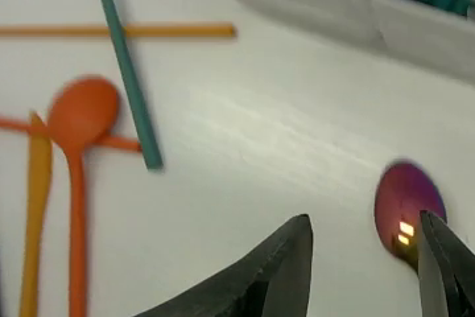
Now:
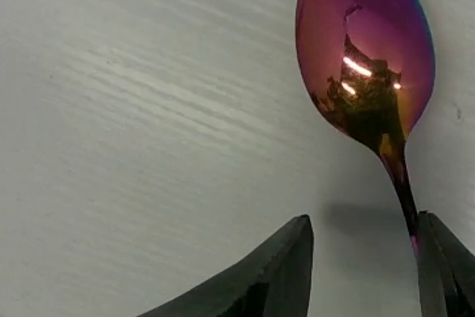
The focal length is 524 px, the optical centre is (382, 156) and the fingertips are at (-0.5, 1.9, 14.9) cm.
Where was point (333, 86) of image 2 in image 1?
[393, 237]
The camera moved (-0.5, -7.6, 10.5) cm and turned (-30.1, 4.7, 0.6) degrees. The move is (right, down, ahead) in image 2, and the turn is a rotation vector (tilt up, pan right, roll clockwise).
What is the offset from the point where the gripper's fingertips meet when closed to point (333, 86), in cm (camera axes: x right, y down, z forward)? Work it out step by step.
Same point in image 1: (393, 237)
Lens distortion: small
With the camera's turn undone = (393, 237) rotated by (30.1, -4.7, -0.6) degrees = (348, -49)
Disparity in y = -49 − 86 = -135 px
Pixels from centre = -49 − 156 = -205 px
Depth = (focal length × move down − pixels from centre × move ahead) / disparity = (524 × (-7.6) − (-205) × 10.5) / (-135) = (-3982.4 − (-2152.5)) / (-135) = -1829.9 / (-135) = 13.6 cm
Right of the camera = (x − centre x) × depth / focal length = (333 − 382) × 13.6 / 524 = -1.3 cm
Down from the camera = (y − centre y) × depth / focal length = (86 − 156) × 13.6 / 524 = -1.8 cm
Offset = (right, down, depth) − fingertips = (-1.3, -1.8, 13.6) − (-0.5, 1.9, 14.9) = (-0.8, -3.7, -1.3) cm
Between the fingers? no
